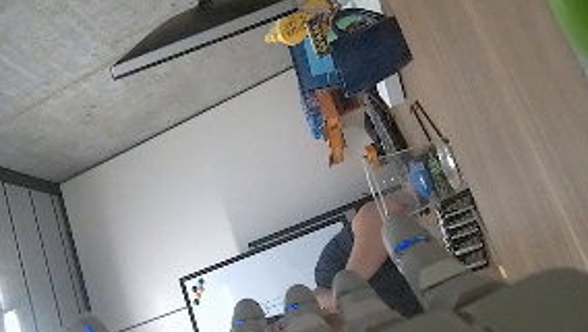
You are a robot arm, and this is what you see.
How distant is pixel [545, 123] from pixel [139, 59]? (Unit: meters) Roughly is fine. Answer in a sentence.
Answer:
The distance of pixel [139, 59] from pixel [545, 123] is about 0.7 m.
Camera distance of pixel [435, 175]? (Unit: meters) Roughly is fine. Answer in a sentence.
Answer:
The estimated depth of pixel [435, 175] from the camera is 0.7 m.
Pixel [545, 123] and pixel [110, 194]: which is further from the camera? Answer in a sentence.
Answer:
Comparing pixel [545, 123] with pixel [110, 194], the object at greater depth is pixel [110, 194].
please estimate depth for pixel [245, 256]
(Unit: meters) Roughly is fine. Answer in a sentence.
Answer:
Pixel [245, 256] is at a depth of 2.0 m.
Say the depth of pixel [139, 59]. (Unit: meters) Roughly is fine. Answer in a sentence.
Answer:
Measured from the camera, pixel [139, 59] is 0.9 m away.
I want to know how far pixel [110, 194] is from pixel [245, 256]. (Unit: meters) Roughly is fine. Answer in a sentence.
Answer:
The estimated distance from pixel [245, 256] to pixel [110, 194] is 0.9 m.
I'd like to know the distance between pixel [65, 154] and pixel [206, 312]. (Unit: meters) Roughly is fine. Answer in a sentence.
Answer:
The 3D distance between pixel [65, 154] and pixel [206, 312] comes to 1.0 m.
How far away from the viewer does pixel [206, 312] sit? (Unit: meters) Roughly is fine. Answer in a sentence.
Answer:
From where the picture was taken, pixel [206, 312] is about 2.0 m away.
